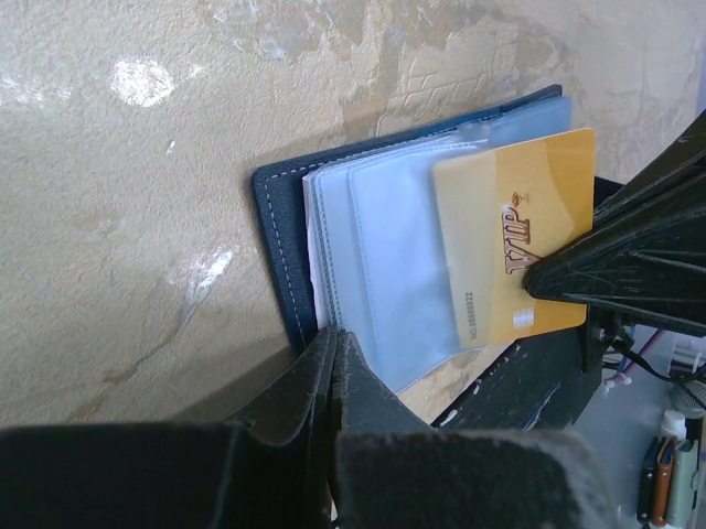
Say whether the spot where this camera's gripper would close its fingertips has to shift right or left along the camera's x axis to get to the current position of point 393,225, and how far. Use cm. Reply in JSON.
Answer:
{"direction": "right", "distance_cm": 1.9}

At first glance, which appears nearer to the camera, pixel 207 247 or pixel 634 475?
pixel 207 247

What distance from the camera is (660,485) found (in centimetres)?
58.6

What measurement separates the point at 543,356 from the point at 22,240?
287 mm

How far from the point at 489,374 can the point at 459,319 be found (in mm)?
89

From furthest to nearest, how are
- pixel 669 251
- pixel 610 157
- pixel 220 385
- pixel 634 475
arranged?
pixel 634 475 → pixel 610 157 → pixel 669 251 → pixel 220 385

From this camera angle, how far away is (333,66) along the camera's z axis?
13.7 centimetres

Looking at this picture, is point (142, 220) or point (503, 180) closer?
point (142, 220)

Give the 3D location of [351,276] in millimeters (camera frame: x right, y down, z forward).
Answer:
(-3, 3, 144)

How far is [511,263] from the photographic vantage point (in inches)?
6.30

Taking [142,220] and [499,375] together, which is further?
[499,375]

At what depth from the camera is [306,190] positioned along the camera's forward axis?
0.421 ft

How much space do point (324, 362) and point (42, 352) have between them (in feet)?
0.210

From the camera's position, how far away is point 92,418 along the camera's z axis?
10.5 centimetres

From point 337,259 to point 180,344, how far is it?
53mm

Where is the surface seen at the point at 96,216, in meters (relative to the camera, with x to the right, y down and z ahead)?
(-0.061, -0.012, 0.098)

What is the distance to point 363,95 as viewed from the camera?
0.147 m

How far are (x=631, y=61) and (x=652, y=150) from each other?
0.390ft

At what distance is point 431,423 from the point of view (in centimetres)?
21.6

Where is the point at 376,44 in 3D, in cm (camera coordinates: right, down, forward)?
(0.6, -7.7, 14.7)

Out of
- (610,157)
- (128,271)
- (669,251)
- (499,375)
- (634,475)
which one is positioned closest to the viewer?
(128,271)

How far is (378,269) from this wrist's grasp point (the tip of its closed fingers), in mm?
28

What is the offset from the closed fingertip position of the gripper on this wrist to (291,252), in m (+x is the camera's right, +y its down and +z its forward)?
(-0.013, -0.029, -0.015)

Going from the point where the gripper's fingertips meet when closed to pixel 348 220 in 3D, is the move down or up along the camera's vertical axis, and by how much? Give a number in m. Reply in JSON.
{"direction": "up", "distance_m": 0.039}

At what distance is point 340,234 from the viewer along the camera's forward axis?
13.7cm

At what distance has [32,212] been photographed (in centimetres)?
9.0

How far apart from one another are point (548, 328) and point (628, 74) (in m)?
0.263
